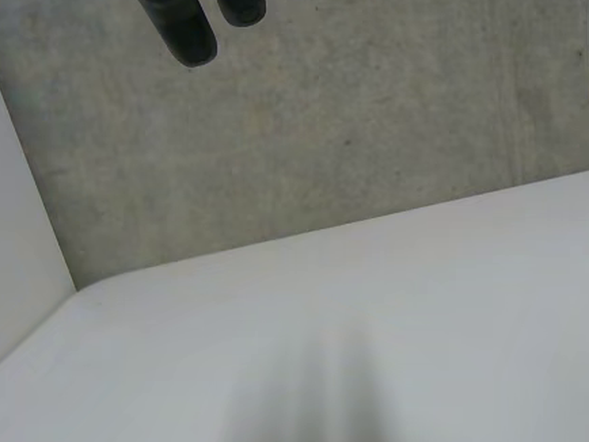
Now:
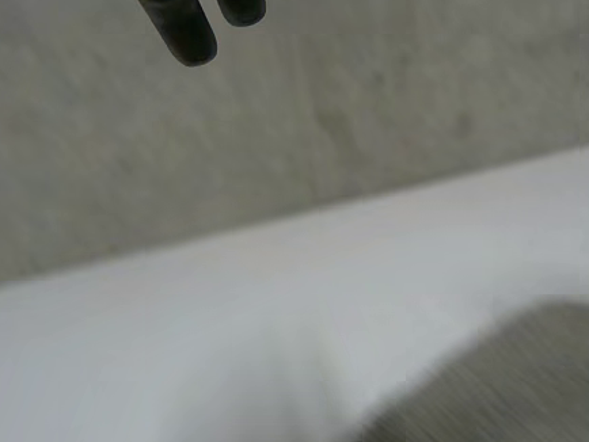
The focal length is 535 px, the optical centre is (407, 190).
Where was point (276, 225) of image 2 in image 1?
[478, 200]
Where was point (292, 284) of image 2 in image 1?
[518, 250]
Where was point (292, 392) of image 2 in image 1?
[562, 342]
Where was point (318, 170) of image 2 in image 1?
[517, 147]
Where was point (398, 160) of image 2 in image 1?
out of view
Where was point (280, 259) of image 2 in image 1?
[496, 229]
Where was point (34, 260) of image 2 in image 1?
[272, 225]
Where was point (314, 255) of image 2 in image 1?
[529, 226]
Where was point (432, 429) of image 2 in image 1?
out of view
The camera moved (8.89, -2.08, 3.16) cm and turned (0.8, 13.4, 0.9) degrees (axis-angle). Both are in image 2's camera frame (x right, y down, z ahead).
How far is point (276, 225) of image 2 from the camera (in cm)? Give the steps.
In image 1: (478, 200)
Lens distortion: small
Without the rotation = (478, 200) rotated by (-0.8, -13.4, -0.9) degrees = (352, 207)
Shift in x = 352 - 276 = 76 px
Pixels from centre = 352 - 407 = -55 px
Depth = (focal length · move right - pixels from centre · move ahead) / shift = (535 · 8.89 - (-55) · 3.16) / 76 = (4756.15 - (-173.8)) / 76 = 4929.95 / 76 = 64.9 cm
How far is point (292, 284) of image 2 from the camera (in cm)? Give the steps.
In image 1: (518, 250)
Lens distortion: small
Without the rotation = (518, 250) rotated by (-0.8, -13.4, -0.9) degrees = (392, 256)
Shift in x = 392 - 292 = 100 px
Pixels from centre = 392 - 407 = -15 px
Depth = (focal length · move right - pixels from centre · move ahead) / shift = (535 · 8.89 - (-15) · 3.16) / 100 = (4756.15 - (-47.4)) / 100 = 4803.55 / 100 = 48.0 cm
